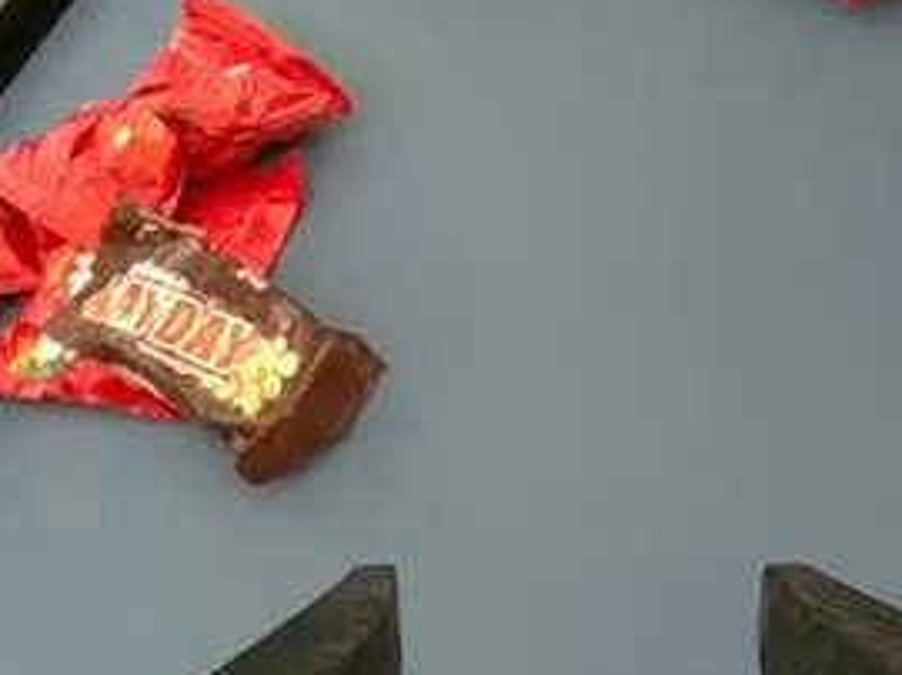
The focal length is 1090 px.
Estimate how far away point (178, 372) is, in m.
0.245
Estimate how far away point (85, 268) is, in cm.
28.9
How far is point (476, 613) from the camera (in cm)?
20.7
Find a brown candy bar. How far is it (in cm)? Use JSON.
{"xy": [175, 315], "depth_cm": 25.1}
